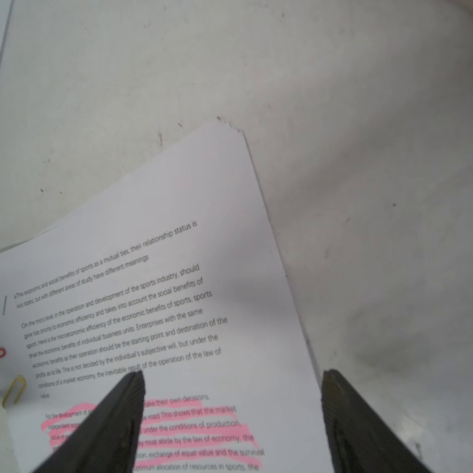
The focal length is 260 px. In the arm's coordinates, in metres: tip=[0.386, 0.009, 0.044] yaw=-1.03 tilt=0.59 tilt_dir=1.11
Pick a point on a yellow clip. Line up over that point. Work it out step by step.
Yellow clip: at (18, 378)
Where the gripper would land: (252, 357)
Offset right in the picture ≈ -0.169 m
Offset up in the picture ≈ -0.040 m
Picture right, in the arm's axes = (cos(yaw), sin(yaw)) = (cos(-1.03), sin(-1.03)) = (0.515, -0.857)
Picture up, in the arm's axes = (-sin(yaw), cos(yaw)) = (0.857, 0.515)
Move = offset right × picture right + offset up × picture up = -0.169 × (0.515, -0.857) + (-0.040) × (0.857, 0.515) = (-0.121, 0.124) m
Target = tip + move = (0.386, 0.009) + (-0.121, 0.124) = (0.265, 0.133) m
Length of the move = √((-0.121)² + 0.124²) = 0.173 m
Lined up to begin with (within 0.02 m)? 0.173 ≥ 0.02, so no
